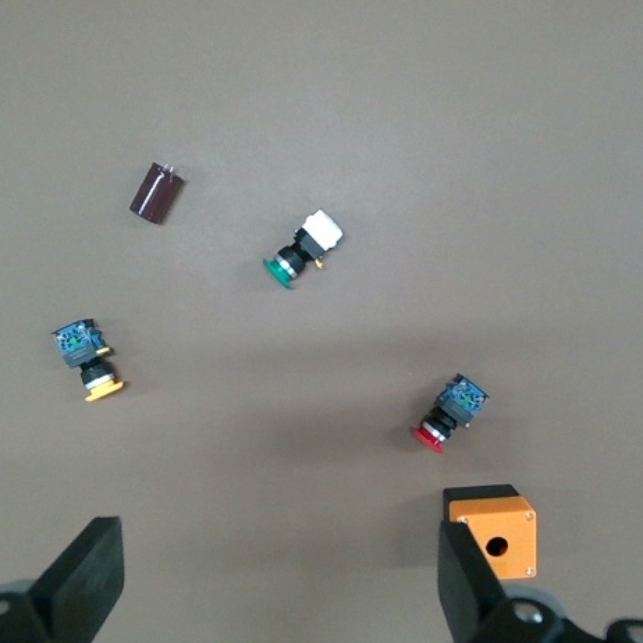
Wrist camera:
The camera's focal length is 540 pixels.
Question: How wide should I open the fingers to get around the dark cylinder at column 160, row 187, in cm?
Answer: Around 3.2 cm.

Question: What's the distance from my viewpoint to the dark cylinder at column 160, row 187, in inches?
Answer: Around 20.0 in.

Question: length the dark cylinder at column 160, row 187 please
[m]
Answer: Around 0.053 m.

